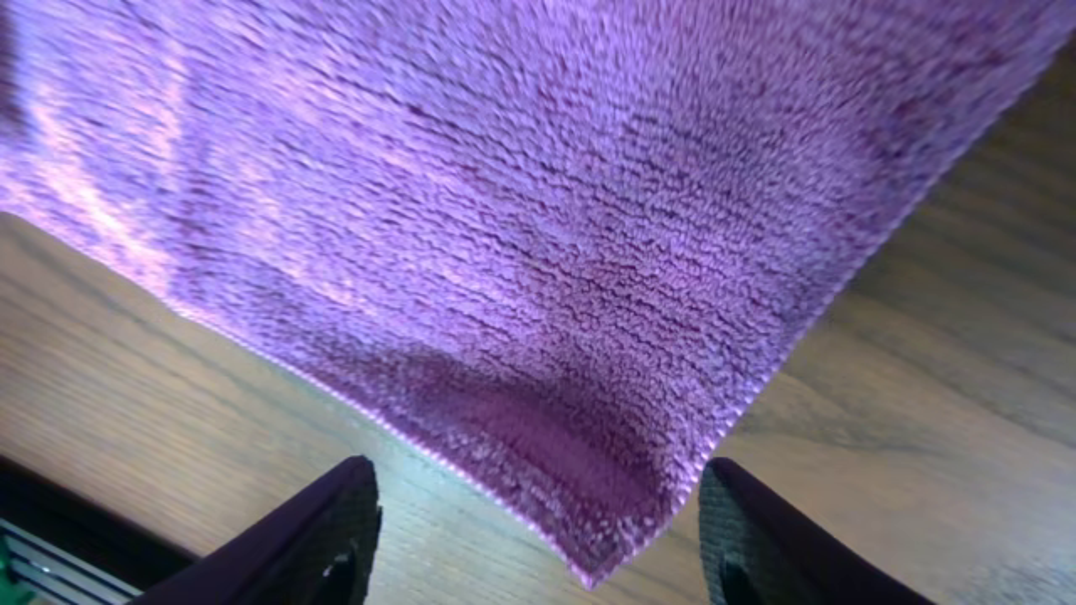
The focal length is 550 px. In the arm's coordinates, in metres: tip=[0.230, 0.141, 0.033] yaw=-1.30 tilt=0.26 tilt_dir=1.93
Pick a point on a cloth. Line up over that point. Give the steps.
Cloth: at (503, 219)
Spot straight below the gripper: (574, 381)
Error right in the picture ≈ -0.017 m
Error up in the picture ≈ 0.037 m
Picture right, in the arm's axes = (cos(yaw), sin(yaw)) = (cos(-1.30), sin(-1.30)) = (0.267, -0.964)
Picture up, in the arm's axes = (-sin(yaw), cos(yaw)) = (0.964, 0.267)
Move = error right × picture right + error up × picture up = -0.017 × (0.267, -0.964) + 0.037 × (0.964, 0.267) = (0.031, 0.026) m
New position = tip + move = (0.230, 0.141) + (0.031, 0.026) = (0.261, 0.167) m
Distance to move = √(0.031² + 0.026²) = 0.040 m
Lined up before moving (within 0.02 m)? 0.040 ≥ 0.02, so no
